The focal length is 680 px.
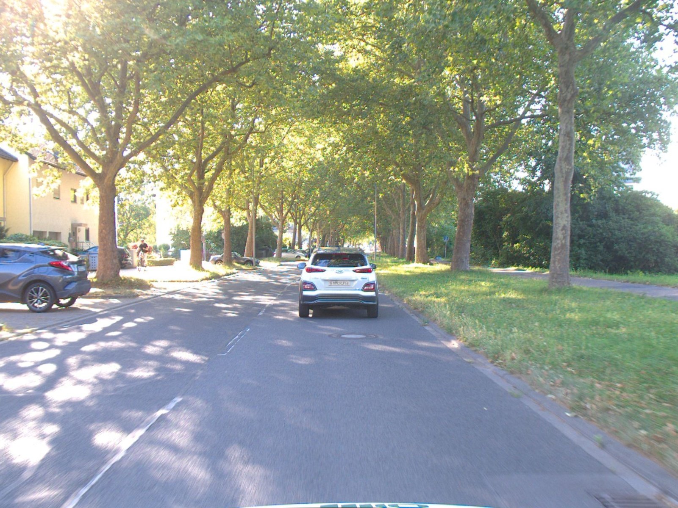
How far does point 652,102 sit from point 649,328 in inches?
766

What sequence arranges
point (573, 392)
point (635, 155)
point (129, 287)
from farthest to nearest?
point (635, 155), point (129, 287), point (573, 392)

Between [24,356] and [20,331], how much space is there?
9.17 feet

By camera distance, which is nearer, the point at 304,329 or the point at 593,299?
the point at 304,329

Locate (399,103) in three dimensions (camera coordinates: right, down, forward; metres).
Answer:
(2.65, -6.27, 29.88)

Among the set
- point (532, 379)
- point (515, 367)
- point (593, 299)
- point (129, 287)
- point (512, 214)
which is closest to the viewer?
point (532, 379)

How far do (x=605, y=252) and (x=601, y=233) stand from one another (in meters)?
1.14

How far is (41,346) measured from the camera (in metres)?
10.7

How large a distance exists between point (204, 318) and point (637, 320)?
29.0ft

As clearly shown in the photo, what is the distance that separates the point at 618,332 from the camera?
10.1 metres

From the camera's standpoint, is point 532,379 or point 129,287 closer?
point 532,379

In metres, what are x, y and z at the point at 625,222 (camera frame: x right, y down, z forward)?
(17.17, -1.79, 41.04)

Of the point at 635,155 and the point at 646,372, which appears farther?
the point at 635,155

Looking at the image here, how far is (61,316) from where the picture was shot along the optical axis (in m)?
15.3

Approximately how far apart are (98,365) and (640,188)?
134 feet

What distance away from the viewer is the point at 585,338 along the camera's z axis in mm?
9646

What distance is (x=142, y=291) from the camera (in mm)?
23423

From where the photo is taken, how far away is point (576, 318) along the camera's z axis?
12.0 metres

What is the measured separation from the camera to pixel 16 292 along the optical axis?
15.8 metres

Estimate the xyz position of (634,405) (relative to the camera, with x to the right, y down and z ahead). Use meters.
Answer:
(2.64, 1.29, 6.12)

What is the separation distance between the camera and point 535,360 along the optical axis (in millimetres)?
8748

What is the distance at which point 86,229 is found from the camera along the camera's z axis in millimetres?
53351

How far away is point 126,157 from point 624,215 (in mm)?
31114
